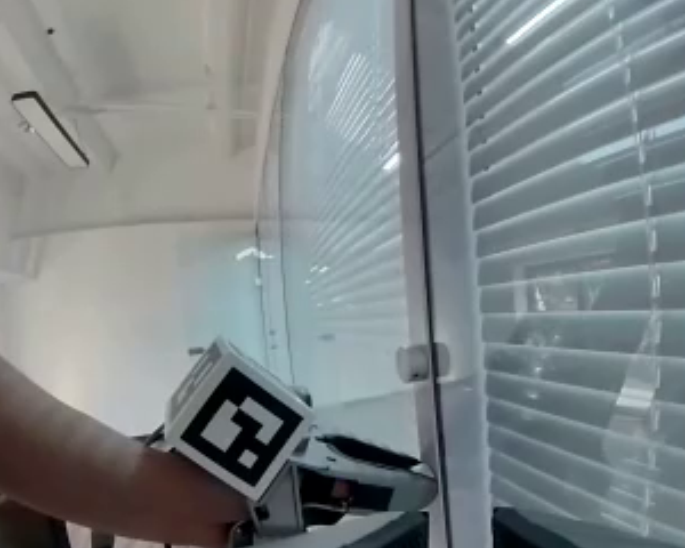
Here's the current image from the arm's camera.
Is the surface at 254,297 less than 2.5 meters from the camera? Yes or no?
No.

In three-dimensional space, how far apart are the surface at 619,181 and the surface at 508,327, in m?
0.127

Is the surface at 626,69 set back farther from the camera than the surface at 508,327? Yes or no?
No.

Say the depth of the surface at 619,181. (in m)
0.140

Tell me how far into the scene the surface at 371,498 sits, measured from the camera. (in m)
0.215

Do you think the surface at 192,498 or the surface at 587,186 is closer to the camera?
surface at 587,186

